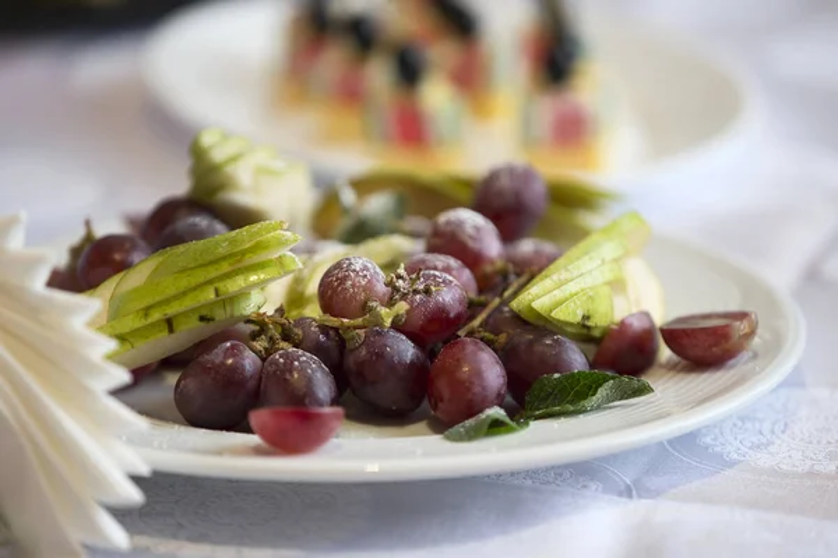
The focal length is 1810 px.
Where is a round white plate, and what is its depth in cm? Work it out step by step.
Location: (541, 438)
Edge pixels: (155, 466), (803, 338)
Span in pixels = √((803 - 155)² + (466 - 338)²) = 661 px
Actual span ≈ 17.6 cm
Depth = focal length × actual span / span in pixels = 1810 × 17.6 / 661 = 48.2 cm
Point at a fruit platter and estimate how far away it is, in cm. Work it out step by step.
Location: (414, 324)
Edge pixels: (50, 285), (799, 341)
Span in pixels = √((799 - 50)² + (341 - 285)²) = 751 px
Actual span ≈ 21.3 cm
Depth = focal length × actual span / span in pixels = 1810 × 21.3 / 751 = 51.3 cm
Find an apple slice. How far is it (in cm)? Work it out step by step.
Location: (206, 293)
Edge pixels: (101, 332), (298, 260)
Span in pixels = √((298 - 101)² + (332 - 260)²) = 210 px
Actual span ≈ 5.8 cm
Depth = focal length × actual span / span in pixels = 1810 × 5.8 / 210 = 50.0 cm
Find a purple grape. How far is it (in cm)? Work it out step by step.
Location: (219, 387)
Edge pixels: (186, 420), (253, 353)
Span in pixels = √((253 - 186)² + (420 - 353)²) = 95 px
Actual span ≈ 2.6 cm
Depth = focal length × actual span / span in pixels = 1810 × 2.6 / 95 = 49.5 cm
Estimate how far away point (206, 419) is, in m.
0.490
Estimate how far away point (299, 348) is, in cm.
50.3
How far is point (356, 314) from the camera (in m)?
0.505
